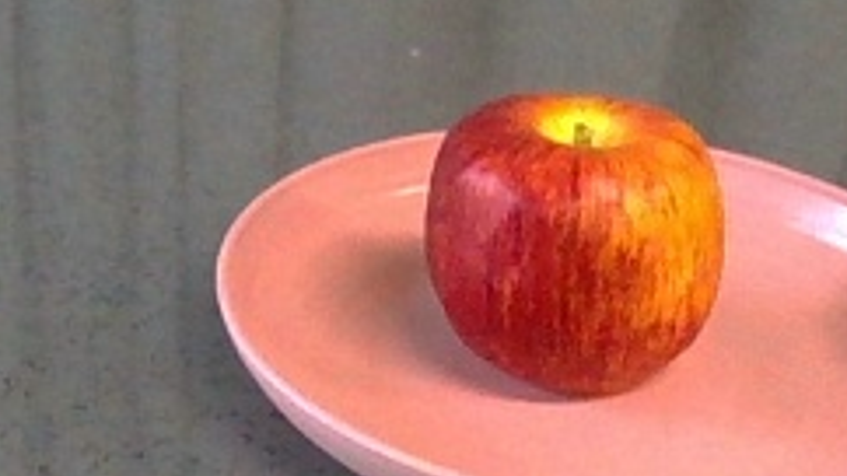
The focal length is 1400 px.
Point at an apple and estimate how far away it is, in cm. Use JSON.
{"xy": [579, 239], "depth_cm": 30.9}
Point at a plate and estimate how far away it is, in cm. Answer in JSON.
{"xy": [838, 418], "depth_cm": 33.3}
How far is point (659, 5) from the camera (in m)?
0.661
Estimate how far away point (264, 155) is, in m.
0.490
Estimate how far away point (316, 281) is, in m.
0.377
